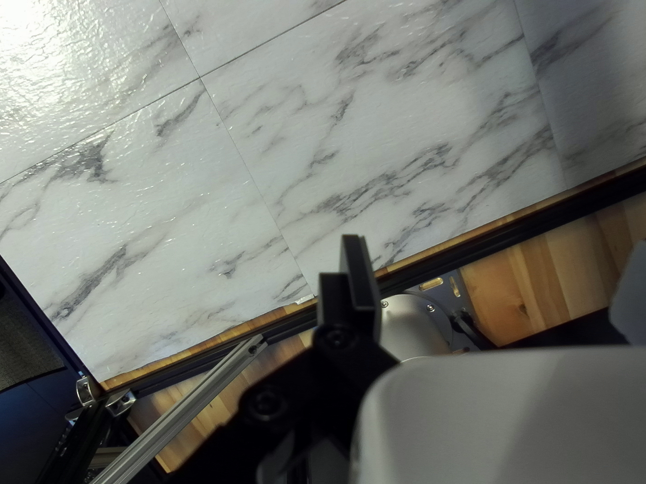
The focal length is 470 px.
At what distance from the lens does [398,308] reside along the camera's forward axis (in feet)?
1.800

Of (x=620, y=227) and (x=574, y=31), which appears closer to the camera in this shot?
(x=574, y=31)

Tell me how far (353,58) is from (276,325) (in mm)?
315

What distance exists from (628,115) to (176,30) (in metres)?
0.469

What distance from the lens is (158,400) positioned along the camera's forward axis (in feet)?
2.030

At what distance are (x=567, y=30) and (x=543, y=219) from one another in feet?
0.632

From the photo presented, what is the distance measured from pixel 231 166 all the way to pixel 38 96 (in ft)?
0.684

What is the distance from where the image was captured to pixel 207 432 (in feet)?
2.111

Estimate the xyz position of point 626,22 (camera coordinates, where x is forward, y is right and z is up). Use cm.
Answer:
(47.7, 29.4, 21.3)

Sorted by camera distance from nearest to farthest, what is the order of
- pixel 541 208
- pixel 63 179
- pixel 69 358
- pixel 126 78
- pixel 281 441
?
pixel 281 441, pixel 126 78, pixel 63 179, pixel 541 208, pixel 69 358

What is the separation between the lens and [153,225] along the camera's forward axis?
0.526 m

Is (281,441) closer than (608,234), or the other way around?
(281,441)

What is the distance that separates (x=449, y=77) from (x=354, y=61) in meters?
0.098

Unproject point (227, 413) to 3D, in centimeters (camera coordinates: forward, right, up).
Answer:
(63.3, -13.0, -23.3)

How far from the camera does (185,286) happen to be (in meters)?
0.555

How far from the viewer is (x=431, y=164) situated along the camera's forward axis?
1.699 feet

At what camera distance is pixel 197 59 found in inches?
18.40

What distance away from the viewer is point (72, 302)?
1.822 feet

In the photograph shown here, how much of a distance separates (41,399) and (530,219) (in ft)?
2.826

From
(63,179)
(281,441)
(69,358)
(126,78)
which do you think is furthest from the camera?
(69,358)

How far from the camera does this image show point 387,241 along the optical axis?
54.7cm

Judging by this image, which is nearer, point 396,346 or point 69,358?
point 396,346

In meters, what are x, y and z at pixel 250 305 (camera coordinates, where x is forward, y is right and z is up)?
(0.569, -0.088, -0.078)
